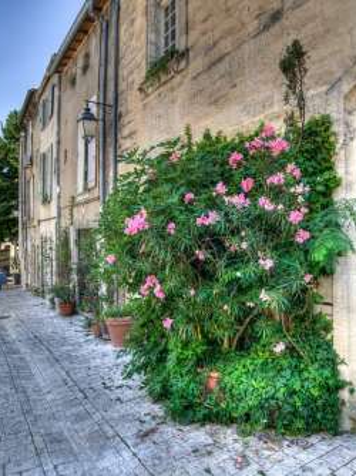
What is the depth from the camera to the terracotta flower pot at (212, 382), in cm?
351.4
